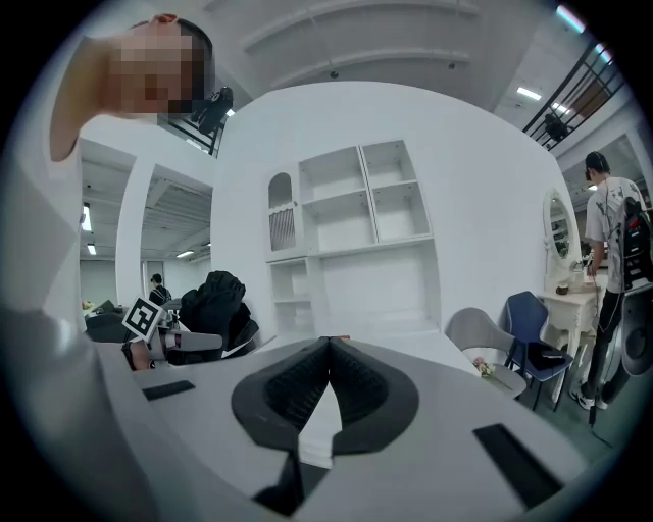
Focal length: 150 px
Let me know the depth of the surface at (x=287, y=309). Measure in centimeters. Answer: 107.5 centimeters.
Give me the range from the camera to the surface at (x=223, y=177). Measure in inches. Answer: 60.4 inches.
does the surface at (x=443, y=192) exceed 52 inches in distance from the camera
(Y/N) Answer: N.
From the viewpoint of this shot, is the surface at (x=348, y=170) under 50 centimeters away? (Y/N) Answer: N.
